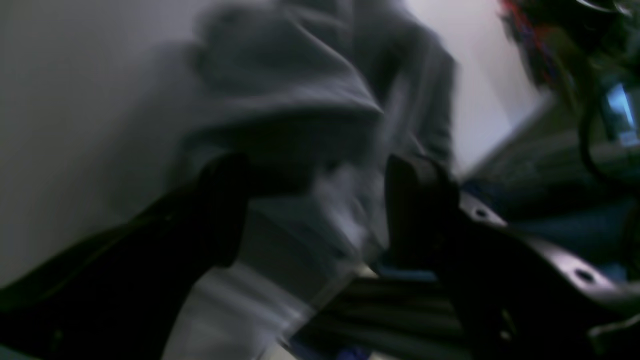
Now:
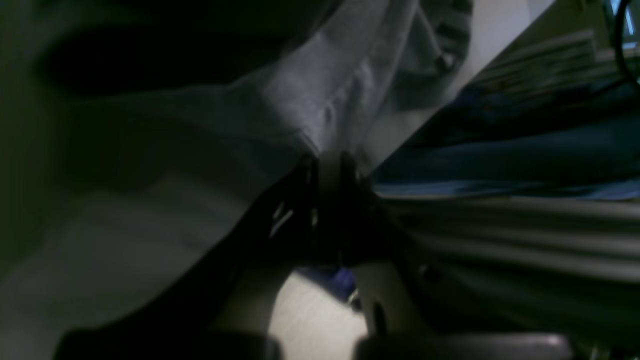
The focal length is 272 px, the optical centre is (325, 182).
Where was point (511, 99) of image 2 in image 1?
[502, 188]
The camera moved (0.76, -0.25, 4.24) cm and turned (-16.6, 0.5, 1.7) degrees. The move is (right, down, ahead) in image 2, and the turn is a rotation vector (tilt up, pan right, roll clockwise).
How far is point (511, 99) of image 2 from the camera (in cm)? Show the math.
Match in image 1: (502, 188)
Lens distortion: small
Without the rotation = (502, 188) rotated by (16.6, -0.5, -1.7) degrees = (504, 102)
Parallax in x = 504 - 511 = -7 px, too small to triangulate
Estimated depth: about 80.7 cm
